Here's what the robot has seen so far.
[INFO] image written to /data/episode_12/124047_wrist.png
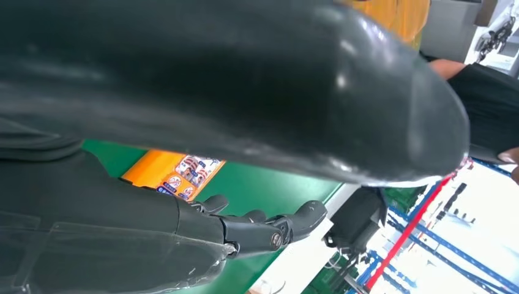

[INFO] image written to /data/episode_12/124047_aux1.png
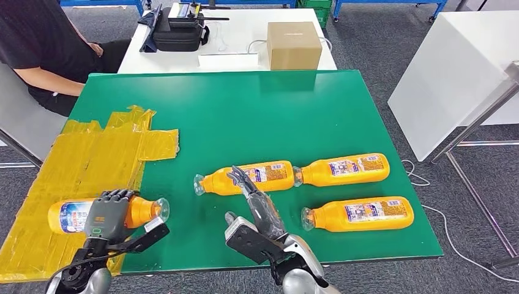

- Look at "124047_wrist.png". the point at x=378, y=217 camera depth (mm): 1060
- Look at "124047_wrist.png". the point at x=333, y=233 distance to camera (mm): 1065
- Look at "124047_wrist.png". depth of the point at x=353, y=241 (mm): 1034
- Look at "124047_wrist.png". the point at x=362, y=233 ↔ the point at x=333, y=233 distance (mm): 110
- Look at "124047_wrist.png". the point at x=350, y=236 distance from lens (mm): 1035
